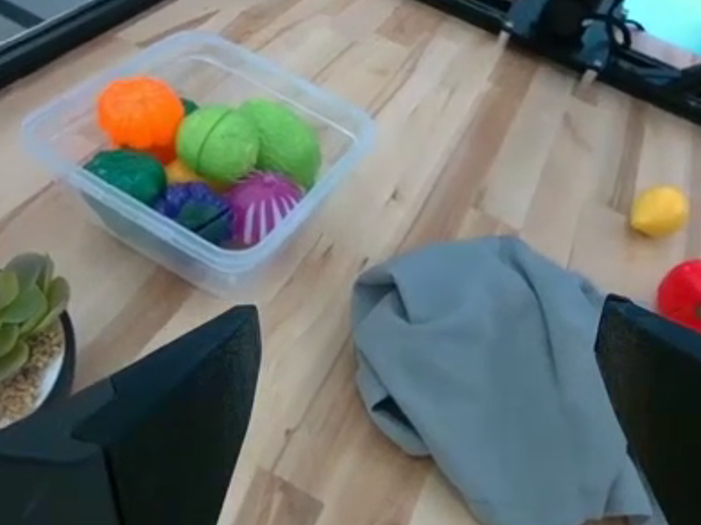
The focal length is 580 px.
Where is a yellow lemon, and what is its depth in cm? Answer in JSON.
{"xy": [658, 217], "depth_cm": 48.1}
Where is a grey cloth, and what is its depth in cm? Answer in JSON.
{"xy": [475, 318], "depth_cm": 33.8}
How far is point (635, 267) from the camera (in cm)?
47.3
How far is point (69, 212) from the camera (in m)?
0.381
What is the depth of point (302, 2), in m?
0.629
